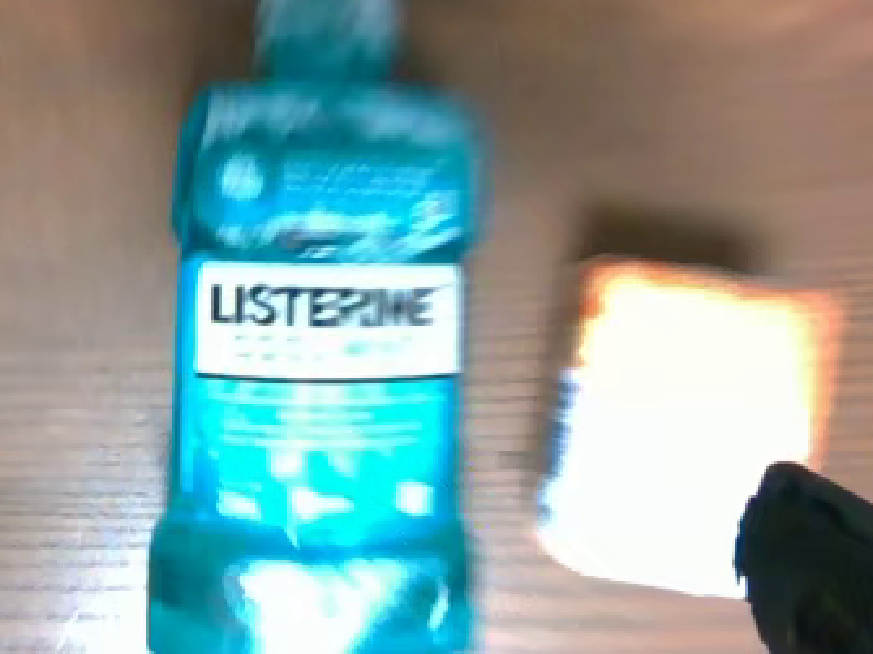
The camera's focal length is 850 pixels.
In the tool frame, what's the up-or-down component of the offset to the mouthwash bottle at column 308, row 548 from the tool axis? Round it.
=> 0.06 meters down.
How far is the mouthwash bottle at column 308, row 548 in front of your fingers, counting only the gripper's forward direction? Round it.
=> Around 0.04 meters.
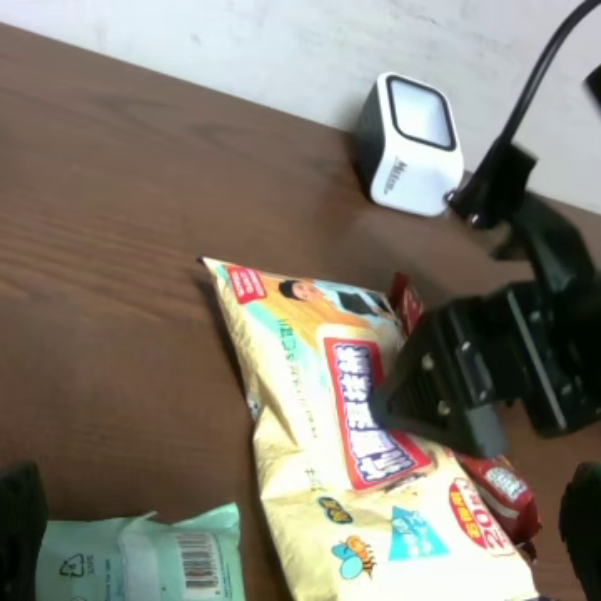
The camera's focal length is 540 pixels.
In the tool frame, what's the up-or-down component of the offset to the barcode at column 194, row 541 from the tool axis? Round it.
=> 0.10 meters down.
How far is the barcode at column 194, row 541 in front of your fingers, counting only the gripper's forward direction? Round it.
=> Around 0.08 meters.
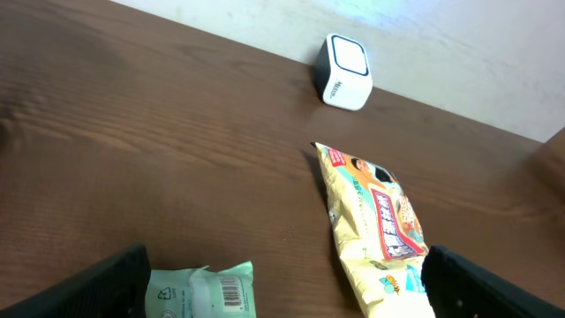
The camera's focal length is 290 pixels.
In the tool frame, what's the up-or-down component of the offset to the pale green packet at column 195, row 292 from the tool axis? Round it.
=> 0.09 meters down.
How far is the pale green packet at column 195, row 292 in front of your fingers, counting only the gripper's forward direction? Round it.
=> Around 0.06 meters.
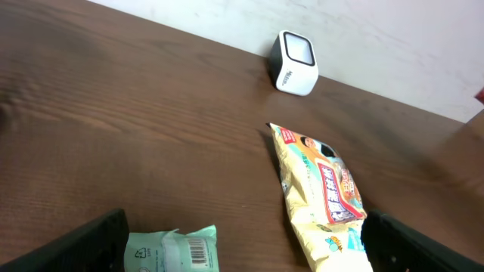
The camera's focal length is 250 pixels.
In the tool frame, what's the up-or-down component of the offset to the pale green packet at column 163, row 251 from the tool axis? Round it.
=> 0.09 meters down.
How far is the barcode at column 197, row 244 in front of your fingers, counting only the gripper's forward direction? Round it.
=> Around 0.07 meters.
